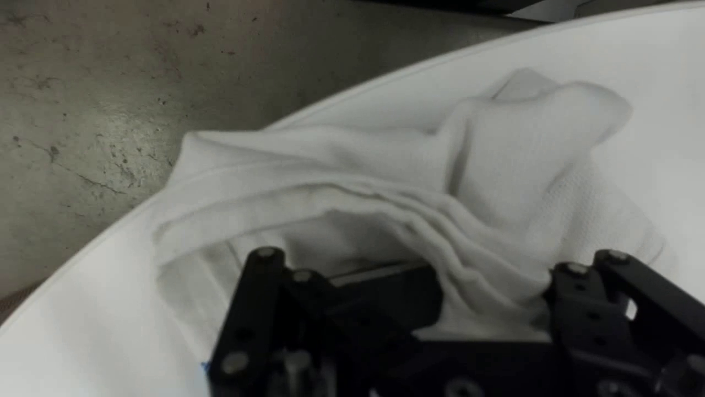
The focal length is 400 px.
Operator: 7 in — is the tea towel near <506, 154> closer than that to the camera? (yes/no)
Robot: Yes.
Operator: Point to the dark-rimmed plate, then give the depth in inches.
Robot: No dark-rimmed plate in view.
